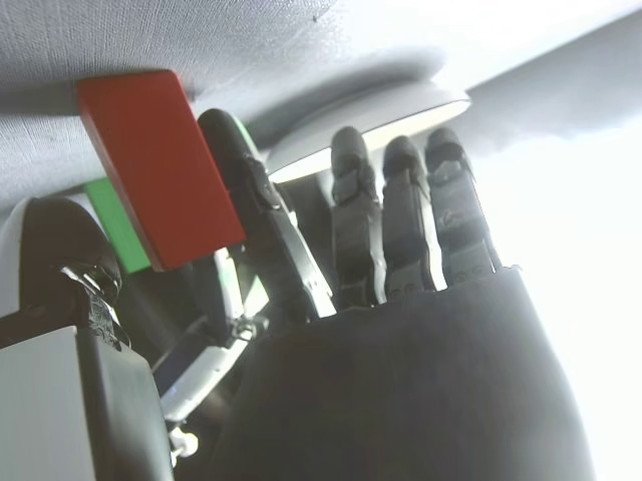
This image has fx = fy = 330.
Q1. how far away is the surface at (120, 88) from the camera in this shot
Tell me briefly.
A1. The surface at (120, 88) sits about 9.7 cm away.

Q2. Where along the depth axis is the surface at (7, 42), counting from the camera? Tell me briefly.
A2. 6.6 cm from the camera.

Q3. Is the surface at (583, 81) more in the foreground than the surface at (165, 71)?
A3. No.

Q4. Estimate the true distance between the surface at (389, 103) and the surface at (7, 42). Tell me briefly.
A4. It comes to 17.5 cm.

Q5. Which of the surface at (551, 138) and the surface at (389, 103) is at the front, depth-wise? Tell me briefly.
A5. The surface at (389, 103), I think.

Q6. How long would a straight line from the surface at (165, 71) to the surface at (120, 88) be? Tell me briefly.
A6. 1.5 cm

